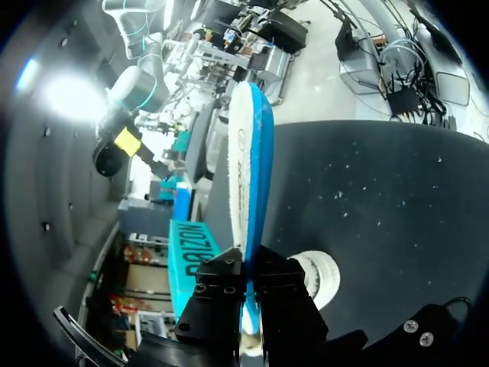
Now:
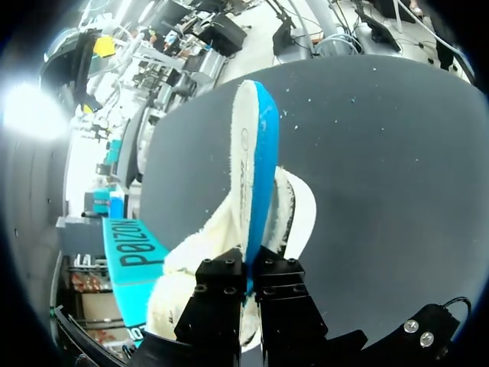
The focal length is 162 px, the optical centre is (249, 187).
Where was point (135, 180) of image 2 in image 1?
[203, 177]
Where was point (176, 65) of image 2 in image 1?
[240, 62]
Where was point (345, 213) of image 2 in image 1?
[354, 299]
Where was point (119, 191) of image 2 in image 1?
[187, 183]
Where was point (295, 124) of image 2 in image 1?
[345, 211]
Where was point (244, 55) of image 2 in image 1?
[309, 53]
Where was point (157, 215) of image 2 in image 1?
[222, 229]
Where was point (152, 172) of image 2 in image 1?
[220, 187]
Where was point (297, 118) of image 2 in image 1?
[349, 205]
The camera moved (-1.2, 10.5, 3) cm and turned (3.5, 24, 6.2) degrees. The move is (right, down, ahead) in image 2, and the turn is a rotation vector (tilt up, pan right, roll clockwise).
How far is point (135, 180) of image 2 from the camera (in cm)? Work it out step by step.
In image 1: (203, 177)
Lens distortion: too large to triangulate
Depth by eye ≈ 97.1 cm
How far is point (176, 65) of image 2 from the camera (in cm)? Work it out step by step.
In image 1: (240, 62)
Lens distortion: too large to triangulate
Depth by eye ≈ 142.8 cm
